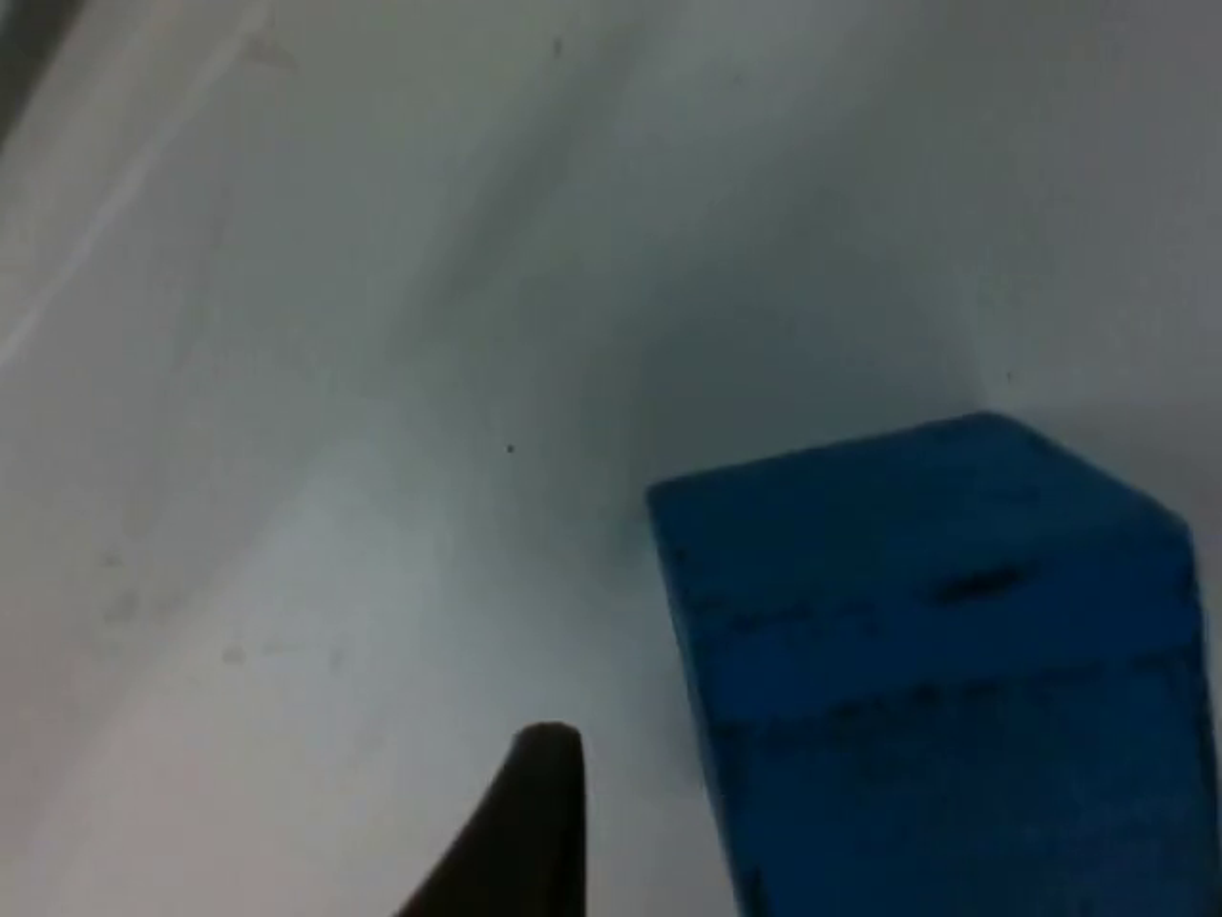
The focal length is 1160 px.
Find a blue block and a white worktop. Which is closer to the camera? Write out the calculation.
Blue block: at (934, 669), depth ≈ 11.8 cm
White worktop: at (382, 384), depth ≈ 16.3 cm
Comparison: 11.8 < 16.3
Closer: blue block
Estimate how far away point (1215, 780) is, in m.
0.121
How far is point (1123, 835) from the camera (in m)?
0.122
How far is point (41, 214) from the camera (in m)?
0.157
